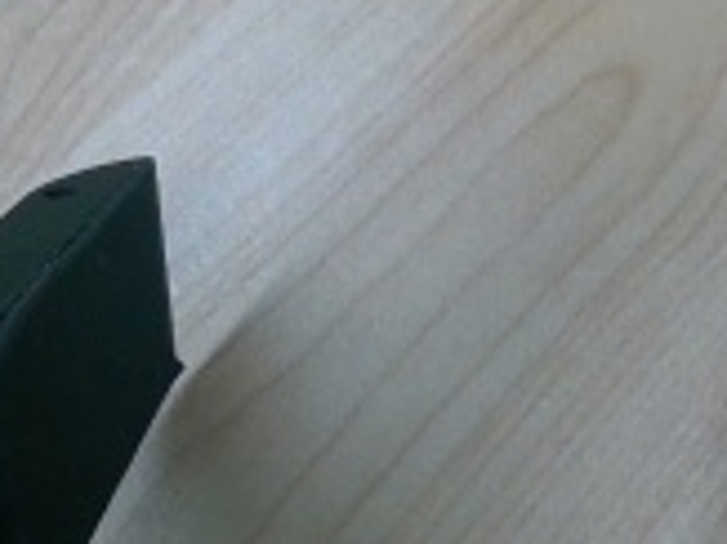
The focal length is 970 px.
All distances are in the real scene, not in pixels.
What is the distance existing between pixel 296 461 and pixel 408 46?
0.054 m

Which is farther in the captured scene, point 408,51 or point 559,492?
point 408,51

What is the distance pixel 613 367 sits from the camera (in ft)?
0.349

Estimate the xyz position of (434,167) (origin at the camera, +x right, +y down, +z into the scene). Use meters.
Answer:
(0.009, -0.013, 0.118)

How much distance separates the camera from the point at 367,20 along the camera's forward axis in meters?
0.127

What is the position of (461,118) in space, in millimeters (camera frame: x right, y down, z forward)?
(12, -19, 120)

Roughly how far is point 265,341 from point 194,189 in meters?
0.022

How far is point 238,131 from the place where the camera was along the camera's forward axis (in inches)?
4.82

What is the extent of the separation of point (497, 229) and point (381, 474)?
0.102 ft

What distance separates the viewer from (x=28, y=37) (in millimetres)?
131

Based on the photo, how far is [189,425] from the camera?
0.110 meters

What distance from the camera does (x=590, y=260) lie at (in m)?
0.111

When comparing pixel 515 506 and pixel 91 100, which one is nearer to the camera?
pixel 515 506

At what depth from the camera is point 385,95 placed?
0.122 metres

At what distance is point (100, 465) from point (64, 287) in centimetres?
1.6

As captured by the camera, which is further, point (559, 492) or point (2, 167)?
point (2, 167)

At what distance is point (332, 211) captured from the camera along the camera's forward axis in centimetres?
11.7

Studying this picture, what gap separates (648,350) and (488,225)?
0.077 ft

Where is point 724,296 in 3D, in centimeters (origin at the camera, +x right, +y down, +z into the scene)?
(4.1, 0.3, 10.8)

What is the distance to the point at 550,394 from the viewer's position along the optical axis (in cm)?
10.6

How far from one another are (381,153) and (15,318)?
61 mm
